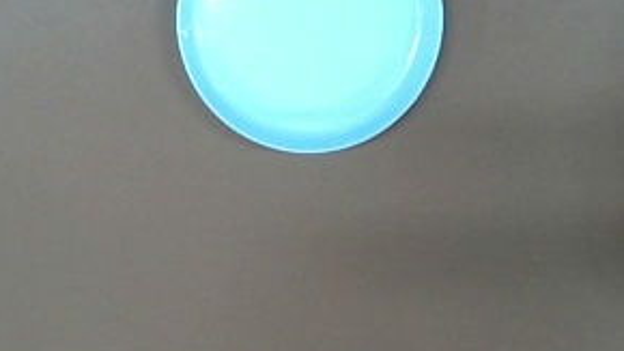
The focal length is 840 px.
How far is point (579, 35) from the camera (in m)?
0.60
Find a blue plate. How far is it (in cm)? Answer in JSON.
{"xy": [310, 3], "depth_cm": 59.2}
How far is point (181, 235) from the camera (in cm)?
62.2
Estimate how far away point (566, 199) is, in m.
0.62
